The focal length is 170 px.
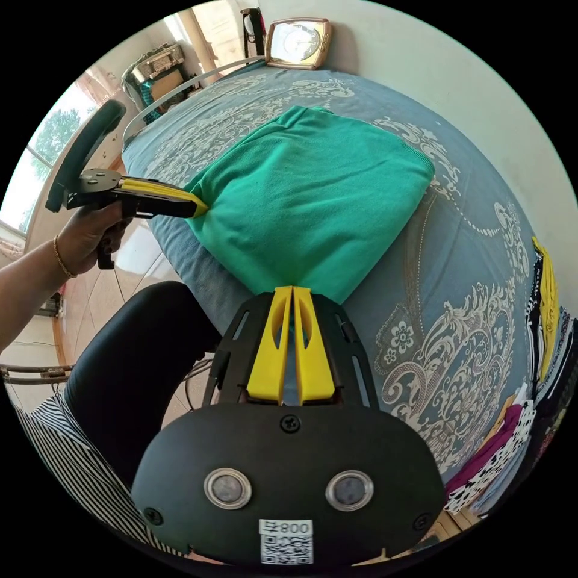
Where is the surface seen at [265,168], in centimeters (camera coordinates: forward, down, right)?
(22.5, -19.9, -4.1)

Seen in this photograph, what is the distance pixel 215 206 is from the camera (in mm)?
232

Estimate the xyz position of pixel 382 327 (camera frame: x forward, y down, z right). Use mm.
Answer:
(220, 47, 131)

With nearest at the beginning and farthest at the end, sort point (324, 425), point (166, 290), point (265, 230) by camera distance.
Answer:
point (324, 425) < point (265, 230) < point (166, 290)

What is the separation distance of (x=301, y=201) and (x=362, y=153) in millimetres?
173

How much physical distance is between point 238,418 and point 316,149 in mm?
371

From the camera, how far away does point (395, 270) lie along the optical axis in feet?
0.761

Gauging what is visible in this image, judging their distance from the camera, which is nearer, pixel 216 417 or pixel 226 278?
pixel 216 417

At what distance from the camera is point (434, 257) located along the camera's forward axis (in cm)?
23.0

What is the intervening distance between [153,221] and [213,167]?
193 mm

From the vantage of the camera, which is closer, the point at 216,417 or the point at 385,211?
the point at 216,417

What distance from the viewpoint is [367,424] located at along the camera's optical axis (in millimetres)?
44

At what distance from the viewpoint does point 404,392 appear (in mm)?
200

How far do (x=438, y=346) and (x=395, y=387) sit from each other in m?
0.102

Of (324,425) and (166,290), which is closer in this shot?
(324,425)

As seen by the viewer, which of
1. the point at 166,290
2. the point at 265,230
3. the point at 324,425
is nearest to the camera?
the point at 324,425

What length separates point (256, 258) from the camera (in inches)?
8.35

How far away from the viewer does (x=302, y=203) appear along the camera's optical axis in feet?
0.693

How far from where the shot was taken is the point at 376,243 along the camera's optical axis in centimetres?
20.3

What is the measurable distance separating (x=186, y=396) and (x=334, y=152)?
4.528ft

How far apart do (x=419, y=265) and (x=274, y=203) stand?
24.7cm

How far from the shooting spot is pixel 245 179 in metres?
0.229

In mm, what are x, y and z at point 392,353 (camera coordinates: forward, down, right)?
(213, 87, 149)
